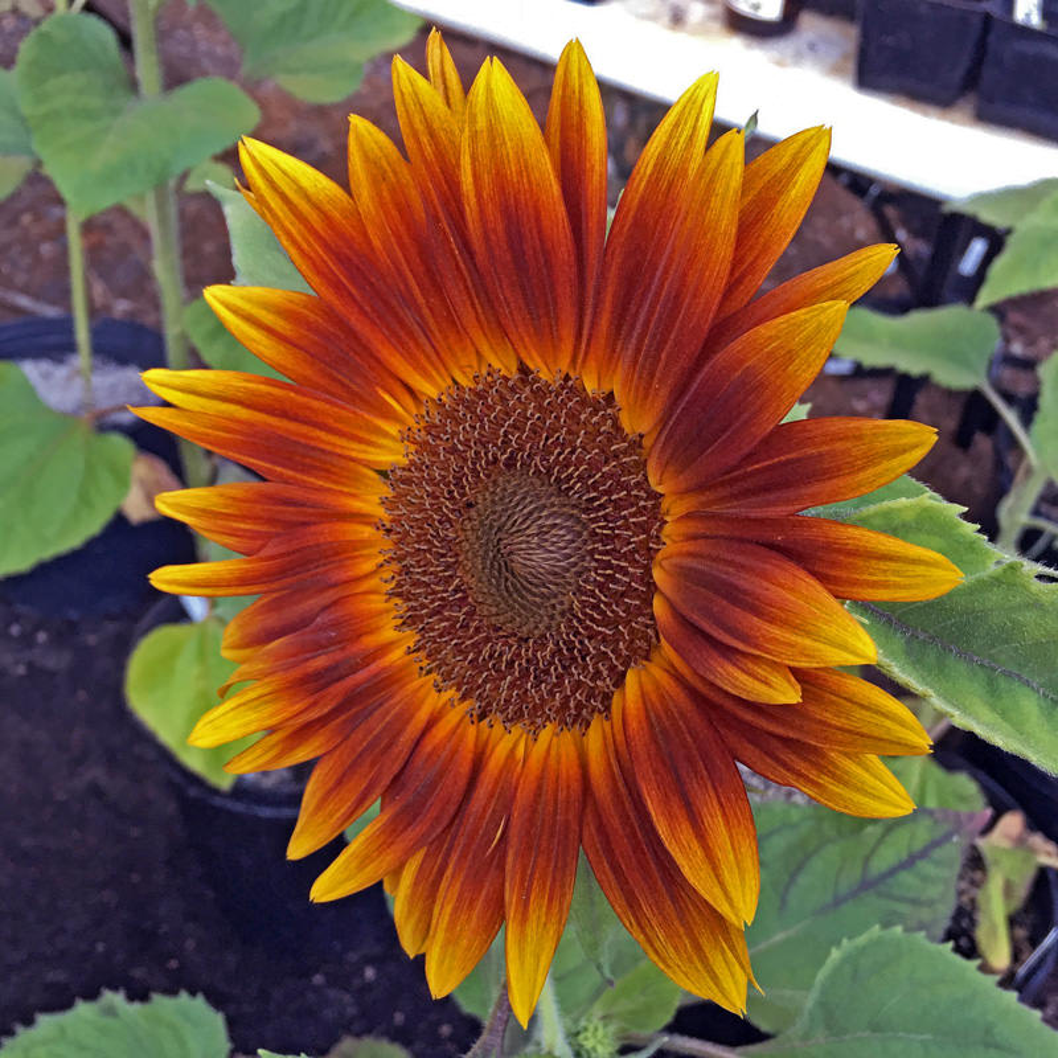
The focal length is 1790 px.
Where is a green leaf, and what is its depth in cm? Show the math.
Location: (114, 115)
Edge pixels: (16, 76), (220, 150)
Apparent size = √((220 − 16)² + (150 − 76)²) = 217 px
Actual size ≈ 5.2 cm
Depth = focal length × actual size ÷ apparent size = 1790 × 5.2 ÷ 217 = 42.9 cm
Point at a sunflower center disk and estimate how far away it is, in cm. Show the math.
Location: (525, 548)
Edge pixels: (507, 378), (544, 725)
Apparent size = √((544 − 507)² + (725 − 378)²) = 349 px
Actual size ≈ 6.5 cm
Depth = focal length × actual size ÷ apparent size = 1790 × 6.5 ÷ 349 = 33.3 cm
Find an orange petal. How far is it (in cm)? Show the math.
Location: (667, 259)
Edge pixels: (630, 429), (712, 74)
Apparent size = √((712 − 630)² + (429 − 74)²) = 364 px
Actual size ≈ 5.7 cm
Depth = focal length × actual size ÷ apparent size = 1790 × 5.7 ÷ 364 = 28.0 cm
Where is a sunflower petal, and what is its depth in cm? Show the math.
Location: (520, 221)
Edge pixels: (486, 62), (552, 369)
Apparent size = √((552 − 486)² + (369 − 62)²) = 314 px
Actual size ≈ 5.1 cm
Depth = focal length × actual size ÷ apparent size = 1790 × 5.1 ÷ 314 = 29.1 cm
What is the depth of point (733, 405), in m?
0.27
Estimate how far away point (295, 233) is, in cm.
29.6
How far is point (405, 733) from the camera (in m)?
0.33
